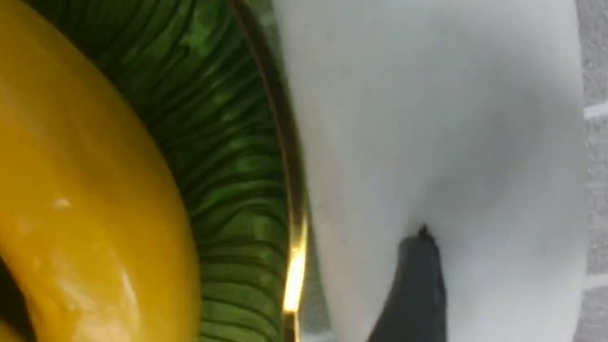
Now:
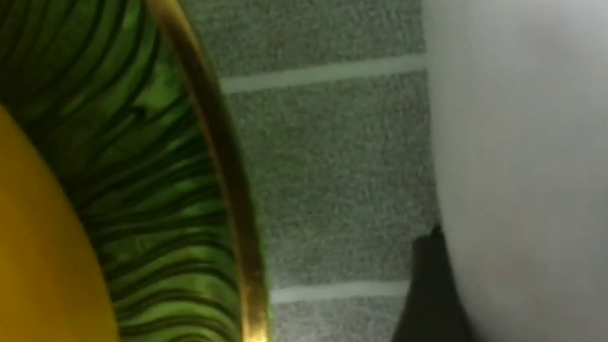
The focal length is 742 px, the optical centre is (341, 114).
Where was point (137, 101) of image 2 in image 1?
[181, 41]
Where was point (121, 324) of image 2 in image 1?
[189, 211]
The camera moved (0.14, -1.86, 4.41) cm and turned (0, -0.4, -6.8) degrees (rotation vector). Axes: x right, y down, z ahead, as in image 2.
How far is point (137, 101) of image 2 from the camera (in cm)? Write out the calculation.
Same point in image 1: (181, 41)
Lens distortion: small
Without the rotation = (181, 41) rotated by (0, 0.4, 6.8) degrees = (196, 23)
Disparity in y = 23 − 101 = -78 px
Pixels from centre = 23 − 114 = -91 px
Depth = (focal length × move down − pixels from centre × move ahead) / disparity = (742 × (-1.86) − (-91) × 4.41) / (-78) = (-1380.12 − (-401.31)) / (-78) = -978.81 / (-78) = 12.5 cm
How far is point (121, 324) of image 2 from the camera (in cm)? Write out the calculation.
Same point in image 1: (189, 211)
Lens distortion: small
Without the rotation = (189, 211) rotated by (0, 0.4, 6.8) degrees = (184, 193)
Disparity in y = 193 − 324 = -131 px
Pixels from centre = 193 − 114 = 79 px
Depth = (focal length × move down − pixels from centre × move ahead) / disparity = (742 × (-1.86) − 79 × 4.41) / (-131) = (-1380.12 − 348.39) / (-131) = -1728.51 / (-131) = 13.2 cm
